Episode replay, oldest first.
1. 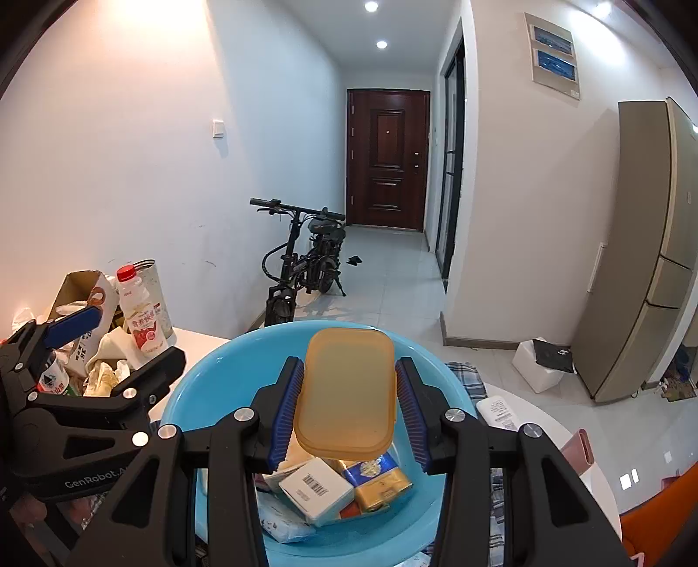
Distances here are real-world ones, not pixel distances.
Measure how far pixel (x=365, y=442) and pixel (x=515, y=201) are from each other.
roughly 142.5 cm
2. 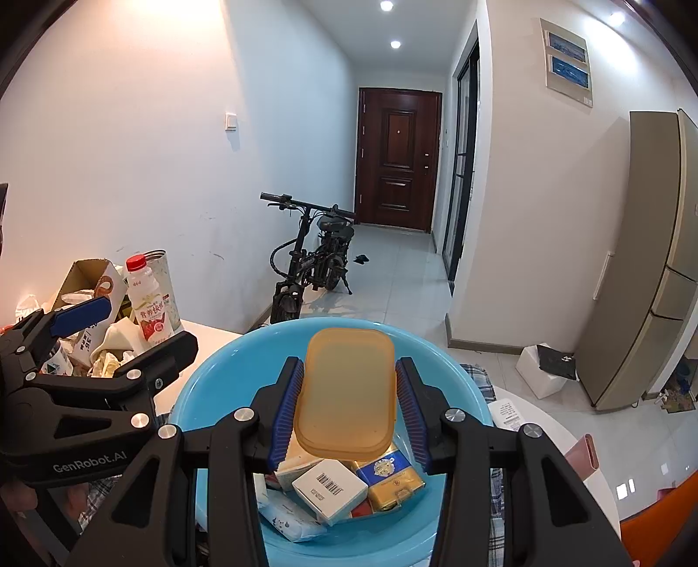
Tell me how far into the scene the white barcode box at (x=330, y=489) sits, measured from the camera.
roughly 19.1 cm
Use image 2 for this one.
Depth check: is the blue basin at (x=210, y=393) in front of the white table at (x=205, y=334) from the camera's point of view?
yes
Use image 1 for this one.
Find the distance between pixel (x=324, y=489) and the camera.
roughly 19.3 cm
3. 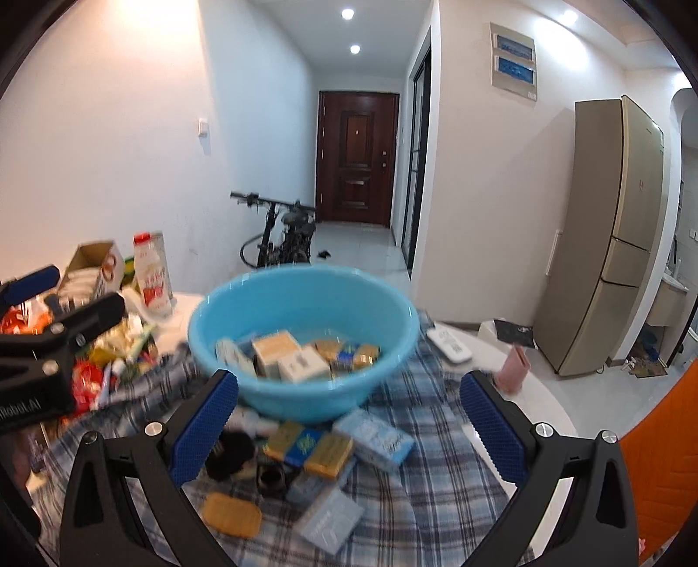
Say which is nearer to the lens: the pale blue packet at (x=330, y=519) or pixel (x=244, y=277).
the pale blue packet at (x=330, y=519)
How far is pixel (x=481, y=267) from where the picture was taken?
roughly 153.2 cm
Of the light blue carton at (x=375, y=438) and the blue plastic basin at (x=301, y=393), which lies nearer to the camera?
the blue plastic basin
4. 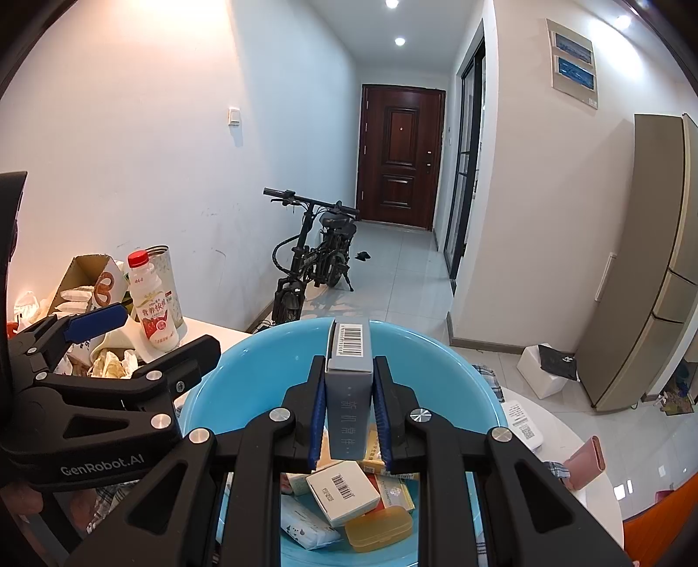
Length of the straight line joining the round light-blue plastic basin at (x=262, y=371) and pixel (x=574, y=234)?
roughly 159.4 cm
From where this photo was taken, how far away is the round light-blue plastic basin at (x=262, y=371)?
roughly 29.6 cm
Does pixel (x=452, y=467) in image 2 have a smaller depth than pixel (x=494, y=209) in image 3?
yes
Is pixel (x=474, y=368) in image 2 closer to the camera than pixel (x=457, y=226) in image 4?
yes
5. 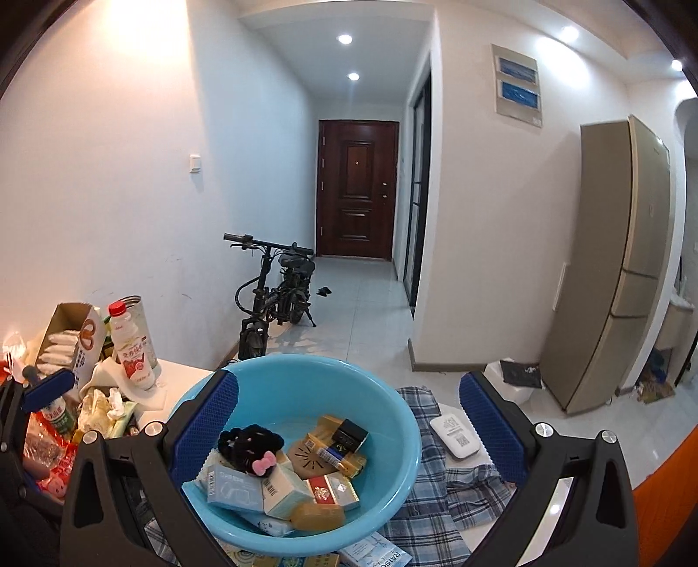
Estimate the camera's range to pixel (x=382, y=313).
roughly 245.2 cm
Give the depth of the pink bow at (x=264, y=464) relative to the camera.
roughly 24.6 cm
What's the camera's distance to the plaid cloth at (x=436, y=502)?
roughly 26.3 cm
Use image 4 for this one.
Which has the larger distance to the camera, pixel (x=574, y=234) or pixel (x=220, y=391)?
pixel (x=574, y=234)
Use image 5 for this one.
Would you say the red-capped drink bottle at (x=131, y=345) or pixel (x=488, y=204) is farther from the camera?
pixel (x=488, y=204)
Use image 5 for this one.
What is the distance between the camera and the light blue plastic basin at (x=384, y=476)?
roughly 26.6 cm
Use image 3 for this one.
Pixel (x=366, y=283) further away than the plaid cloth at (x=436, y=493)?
yes
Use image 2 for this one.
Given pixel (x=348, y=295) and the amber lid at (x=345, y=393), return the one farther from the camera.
pixel (x=348, y=295)
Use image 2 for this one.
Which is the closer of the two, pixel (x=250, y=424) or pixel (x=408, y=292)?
pixel (x=250, y=424)
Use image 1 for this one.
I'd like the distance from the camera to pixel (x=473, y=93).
roughly 96.5 cm
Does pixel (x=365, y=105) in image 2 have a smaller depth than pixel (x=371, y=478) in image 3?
no
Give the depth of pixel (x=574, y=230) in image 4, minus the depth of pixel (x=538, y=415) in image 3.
72.3 cm
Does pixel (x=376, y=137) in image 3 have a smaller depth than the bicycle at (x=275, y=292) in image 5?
no
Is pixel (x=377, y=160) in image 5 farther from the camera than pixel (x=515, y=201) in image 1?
yes
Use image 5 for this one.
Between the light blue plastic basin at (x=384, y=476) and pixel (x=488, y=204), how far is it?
roughly 139.5 cm
